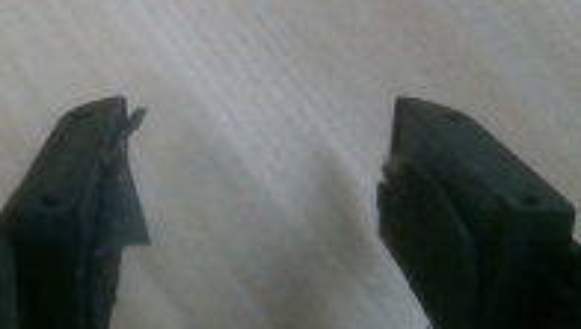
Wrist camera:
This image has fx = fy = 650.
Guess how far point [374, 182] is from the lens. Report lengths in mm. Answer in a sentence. From where the picture was taken, point [374, 182] is about 132 mm away.
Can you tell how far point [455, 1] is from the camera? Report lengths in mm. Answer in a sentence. In camera coordinates, point [455, 1] has a depth of 143 mm.
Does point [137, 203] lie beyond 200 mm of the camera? nope
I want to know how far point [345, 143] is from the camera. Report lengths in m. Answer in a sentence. From the viewpoint of this photo, point [345, 143] is 0.132 m away.
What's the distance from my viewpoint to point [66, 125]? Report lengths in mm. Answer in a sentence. Point [66, 125] is at a depth of 85 mm.
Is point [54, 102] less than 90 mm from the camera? nope
